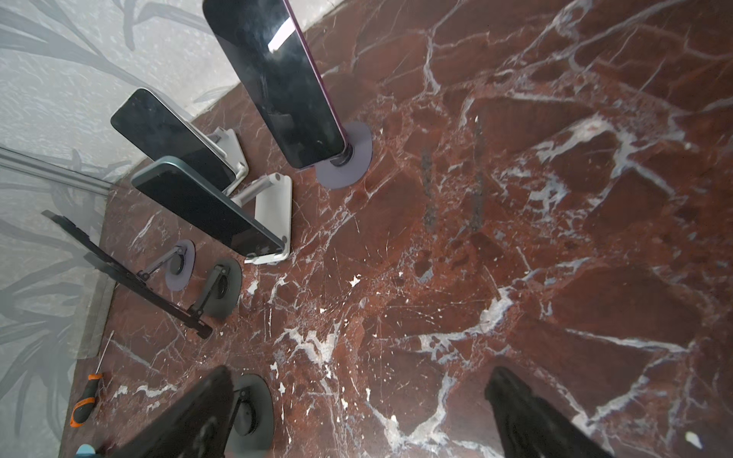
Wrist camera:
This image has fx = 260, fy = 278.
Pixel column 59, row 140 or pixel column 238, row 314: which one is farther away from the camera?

pixel column 59, row 140

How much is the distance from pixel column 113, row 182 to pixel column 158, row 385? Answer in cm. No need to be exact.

63cm

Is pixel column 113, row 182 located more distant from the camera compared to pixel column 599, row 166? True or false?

true

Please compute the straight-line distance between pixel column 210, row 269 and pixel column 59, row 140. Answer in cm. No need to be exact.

56cm

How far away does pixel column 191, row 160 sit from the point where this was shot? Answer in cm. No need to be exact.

37cm

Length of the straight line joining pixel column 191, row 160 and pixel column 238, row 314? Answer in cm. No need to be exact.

22cm

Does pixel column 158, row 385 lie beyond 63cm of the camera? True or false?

false

